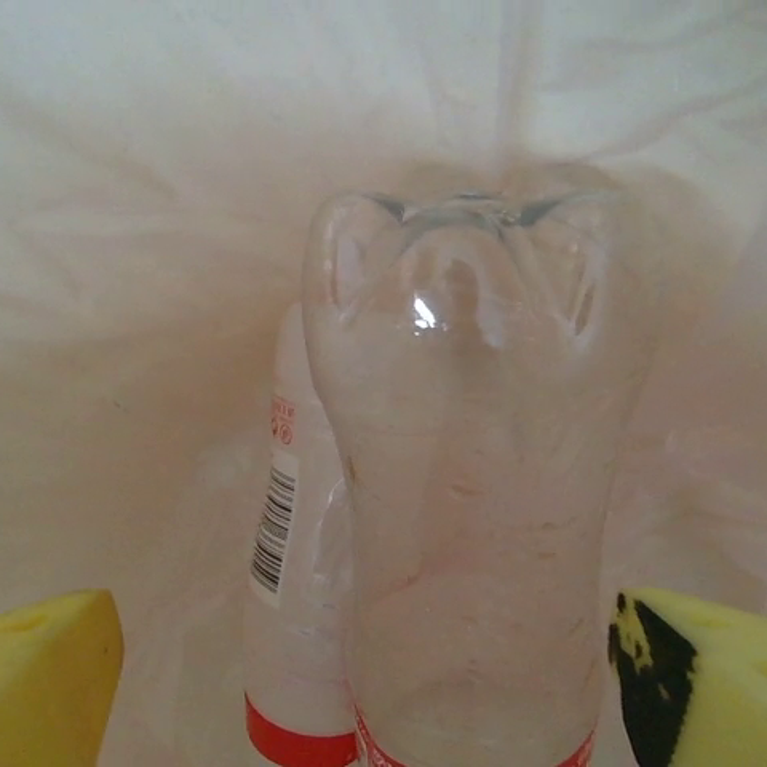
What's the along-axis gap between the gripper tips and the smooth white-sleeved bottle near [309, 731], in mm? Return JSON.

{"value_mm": 54}

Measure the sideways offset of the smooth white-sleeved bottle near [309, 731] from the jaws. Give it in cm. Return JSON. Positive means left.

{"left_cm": 1.5}

